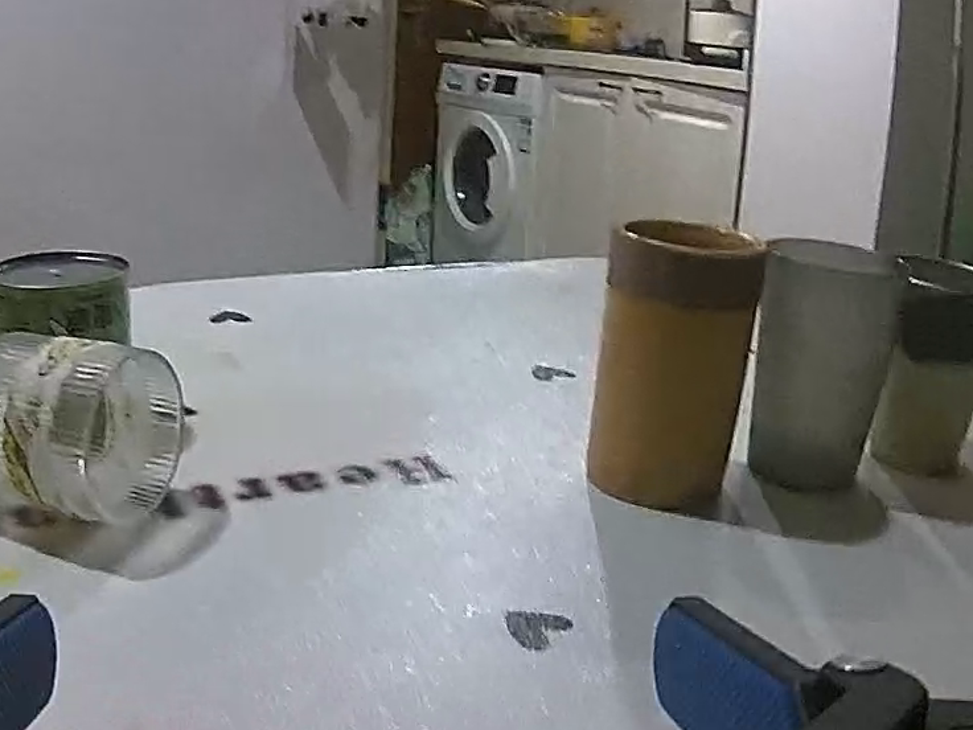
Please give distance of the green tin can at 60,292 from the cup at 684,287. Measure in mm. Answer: 279 millimetres.
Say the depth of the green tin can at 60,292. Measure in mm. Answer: 445 millimetres.
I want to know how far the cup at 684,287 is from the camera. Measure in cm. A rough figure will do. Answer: 40 centimetres.
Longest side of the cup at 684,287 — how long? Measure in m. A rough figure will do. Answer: 0.13 metres.
